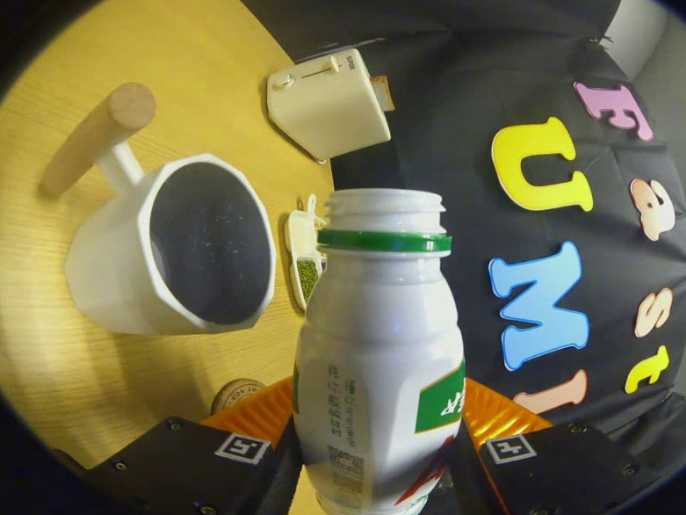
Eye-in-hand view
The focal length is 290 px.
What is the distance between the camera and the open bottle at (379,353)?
7.1 cm
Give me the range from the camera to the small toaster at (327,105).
38.5 cm
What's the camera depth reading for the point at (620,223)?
56.7 cm
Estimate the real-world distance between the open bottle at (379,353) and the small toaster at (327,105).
43.3 cm
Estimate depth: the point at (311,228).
43.0 cm
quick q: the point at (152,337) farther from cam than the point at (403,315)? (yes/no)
yes
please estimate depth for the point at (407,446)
7.0 cm
